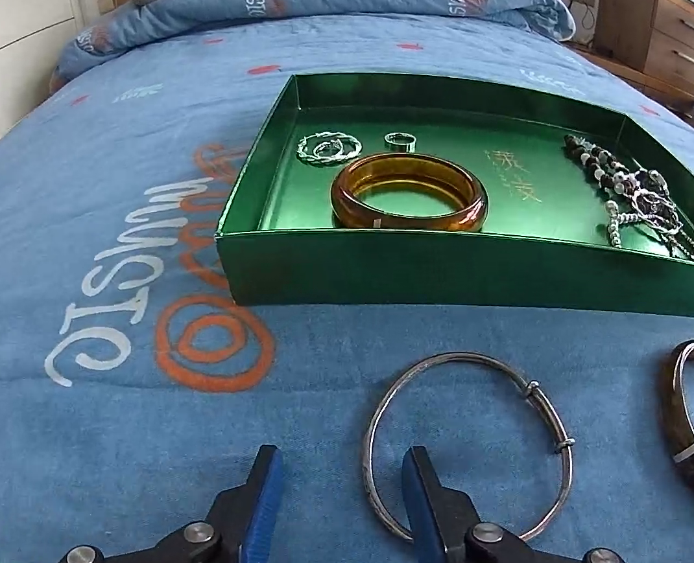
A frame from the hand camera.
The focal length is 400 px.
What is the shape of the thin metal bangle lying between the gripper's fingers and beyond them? The thin metal bangle is roughly circular.
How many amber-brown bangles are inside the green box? There is one amber-brown bangle inside the green box.
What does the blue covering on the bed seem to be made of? Woven fabric
Which is at less depth: the green tray near column 497, row 273 or the matt blue cloth bedspread near column 73, row 234? The green tray
